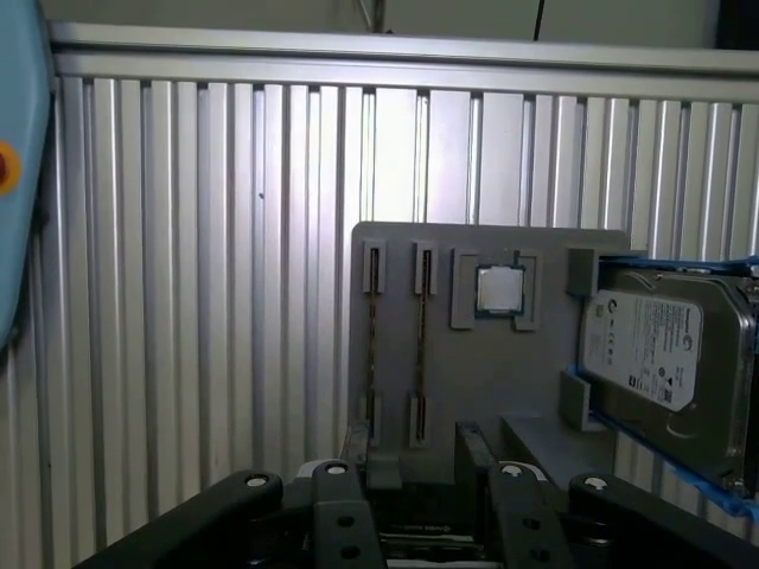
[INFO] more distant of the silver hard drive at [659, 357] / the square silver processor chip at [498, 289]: square silver processor chip
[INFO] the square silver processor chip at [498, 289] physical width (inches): 1.3
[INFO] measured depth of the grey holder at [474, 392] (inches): 13.8
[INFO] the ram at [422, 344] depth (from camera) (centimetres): 34.3
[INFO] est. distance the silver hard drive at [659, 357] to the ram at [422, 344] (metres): 0.150
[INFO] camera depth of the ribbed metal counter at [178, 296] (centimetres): 34.4
